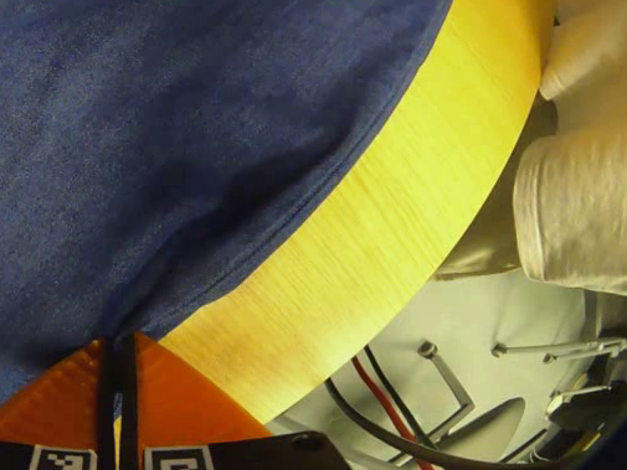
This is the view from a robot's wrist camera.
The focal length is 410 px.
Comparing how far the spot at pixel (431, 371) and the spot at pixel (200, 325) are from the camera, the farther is the spot at pixel (431, 371).
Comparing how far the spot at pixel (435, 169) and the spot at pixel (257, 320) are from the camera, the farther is the spot at pixel (435, 169).
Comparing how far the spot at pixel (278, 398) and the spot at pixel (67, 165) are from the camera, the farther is the spot at pixel (278, 398).
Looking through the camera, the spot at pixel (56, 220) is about 11.5 cm away.
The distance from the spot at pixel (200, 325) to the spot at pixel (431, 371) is 127.9 cm.
